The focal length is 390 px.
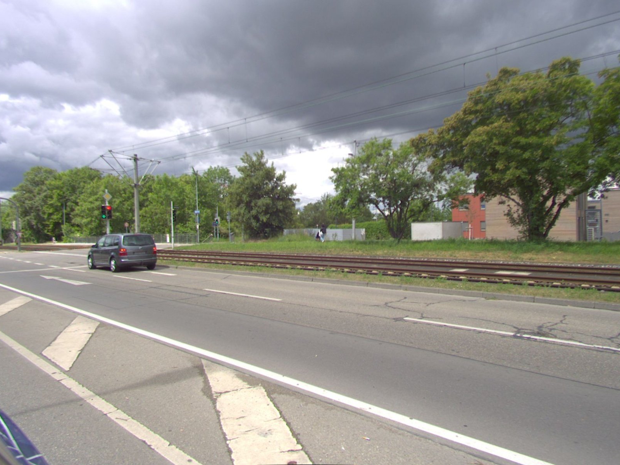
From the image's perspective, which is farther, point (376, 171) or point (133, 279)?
point (376, 171)

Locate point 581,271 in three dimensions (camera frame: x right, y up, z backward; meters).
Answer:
(9.57, -1.32, -13.66)

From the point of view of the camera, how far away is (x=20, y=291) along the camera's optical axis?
11.0 meters

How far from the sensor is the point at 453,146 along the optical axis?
21.2 m

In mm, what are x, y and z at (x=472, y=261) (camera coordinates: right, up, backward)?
(7031, -1216, -16805)

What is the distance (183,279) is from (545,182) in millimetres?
15926

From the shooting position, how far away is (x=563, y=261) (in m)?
14.9

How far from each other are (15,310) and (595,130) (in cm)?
2166

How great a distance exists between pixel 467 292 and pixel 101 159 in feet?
92.6

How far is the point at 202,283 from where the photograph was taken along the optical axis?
12099 millimetres

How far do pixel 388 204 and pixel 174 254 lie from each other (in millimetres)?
16148

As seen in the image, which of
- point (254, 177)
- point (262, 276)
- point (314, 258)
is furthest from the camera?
point (254, 177)

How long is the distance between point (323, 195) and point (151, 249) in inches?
2401

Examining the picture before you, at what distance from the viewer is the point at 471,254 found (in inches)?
712

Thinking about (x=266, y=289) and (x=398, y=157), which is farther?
(x=398, y=157)

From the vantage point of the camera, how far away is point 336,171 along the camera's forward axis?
2621 cm

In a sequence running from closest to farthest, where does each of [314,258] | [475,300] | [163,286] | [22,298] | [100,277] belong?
[475,300]
[22,298]
[163,286]
[100,277]
[314,258]

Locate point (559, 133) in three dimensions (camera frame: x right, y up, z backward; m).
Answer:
(9.87, 3.82, -15.30)

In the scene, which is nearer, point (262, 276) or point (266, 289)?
point (266, 289)

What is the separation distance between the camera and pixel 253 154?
4125cm

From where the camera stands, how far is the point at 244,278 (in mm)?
13315

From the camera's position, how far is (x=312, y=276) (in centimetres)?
1225

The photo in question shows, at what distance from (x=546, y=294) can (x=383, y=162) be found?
15432 millimetres
